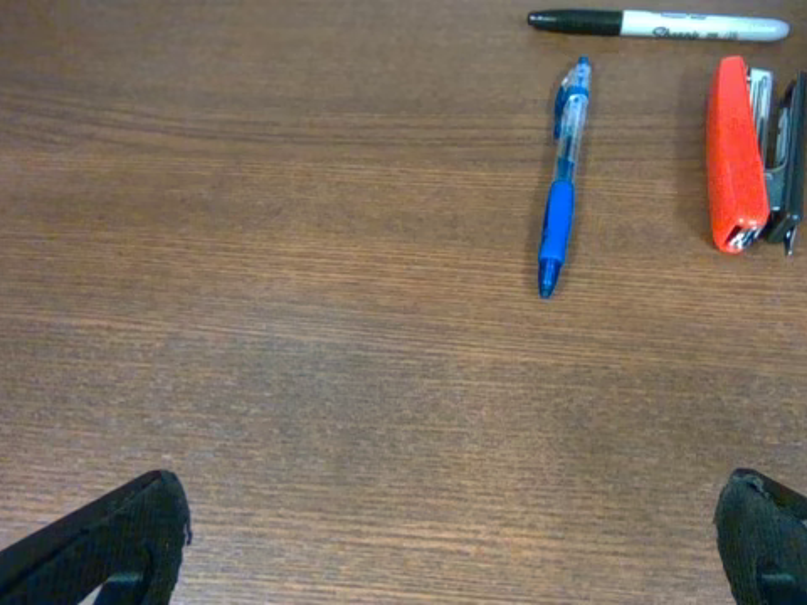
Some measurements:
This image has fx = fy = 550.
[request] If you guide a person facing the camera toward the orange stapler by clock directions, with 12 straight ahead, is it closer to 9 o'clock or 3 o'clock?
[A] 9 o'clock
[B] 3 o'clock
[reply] A
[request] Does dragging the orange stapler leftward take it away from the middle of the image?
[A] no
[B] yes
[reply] A
